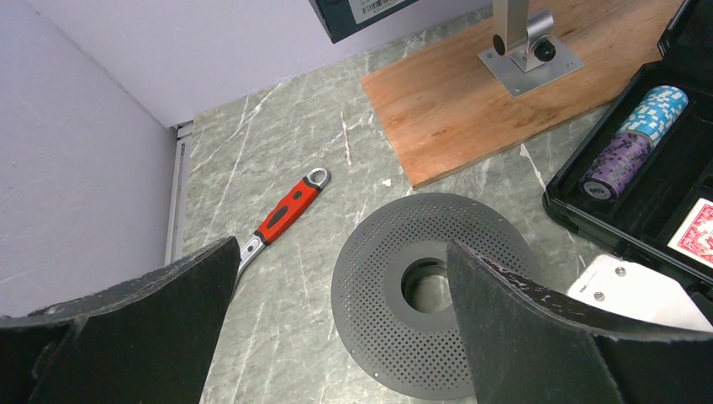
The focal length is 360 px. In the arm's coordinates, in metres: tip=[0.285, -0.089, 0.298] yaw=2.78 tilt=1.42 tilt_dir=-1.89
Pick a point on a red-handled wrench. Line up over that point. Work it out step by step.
Red-handled wrench: pixel (300, 197)
Spot straight below the gripper: (410, 339)
Error right in the image ≈ -0.147 m
Error up in the image ≈ 0.203 m
Image right, in the arm's axes = (cos(yaw), sin(yaw)) = (cos(2.78), sin(2.78)) = (-0.935, 0.354)
Image up, in the arm's axes = (-sin(yaw), cos(yaw)) = (-0.354, -0.935)
Move = error right · image right + error up · image up = -0.147 · (-0.935, 0.354) + 0.203 · (-0.354, -0.935) = (0.066, -0.242) m
Target = tip + move = (0.285, -0.089) + (0.066, -0.242) = (0.351, -0.331) m
Length of the move = √(0.066² + (-0.242)²) = 0.251 m
Already lined up (within 0.02 m)? 0.251 ≥ 0.02, so no
